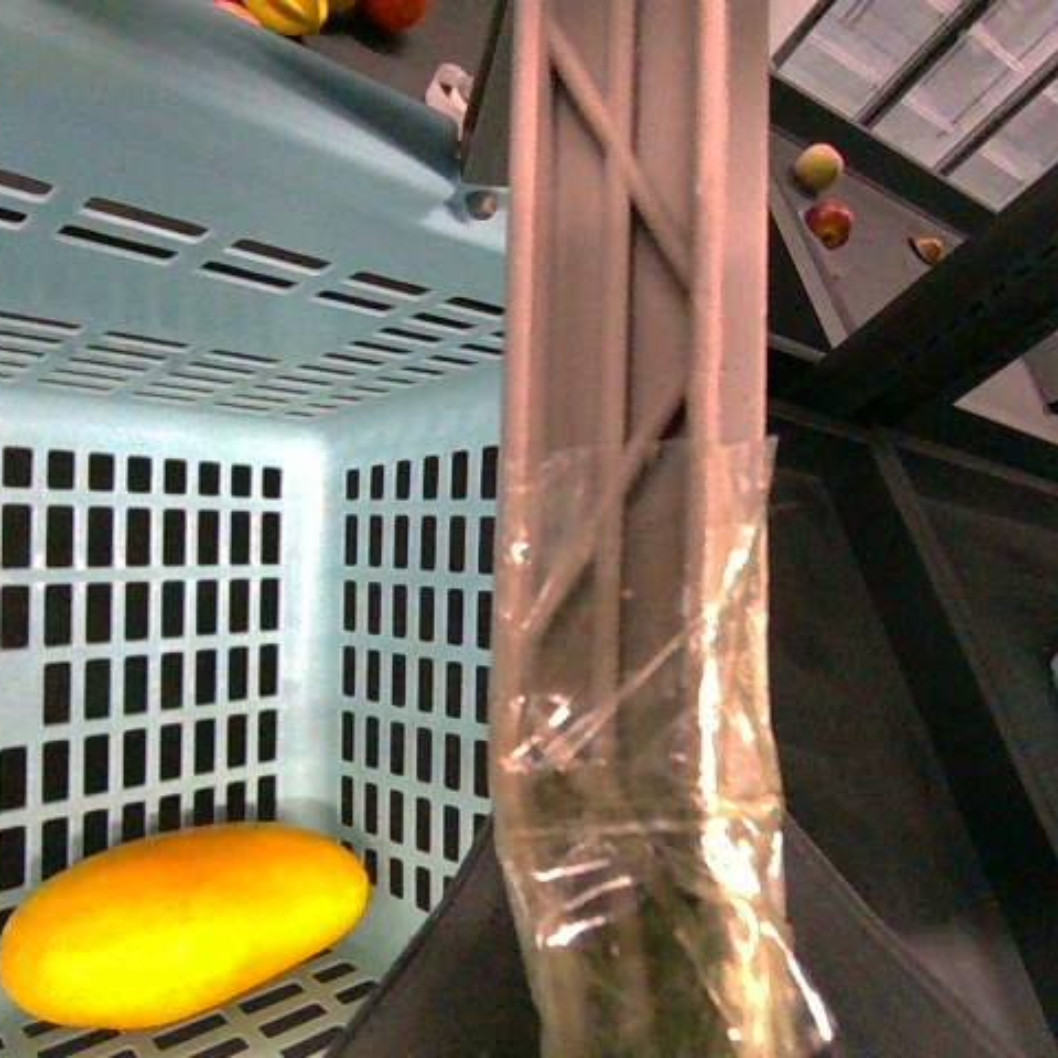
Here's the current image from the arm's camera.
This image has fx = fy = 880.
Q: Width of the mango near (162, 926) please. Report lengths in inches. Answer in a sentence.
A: The breadth of the mango near (162, 926) is about 2.3 in.
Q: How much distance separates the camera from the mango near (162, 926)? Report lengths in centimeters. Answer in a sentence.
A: Relative to the camera, the mango near (162, 926) sits at a depth of 26.9 cm.
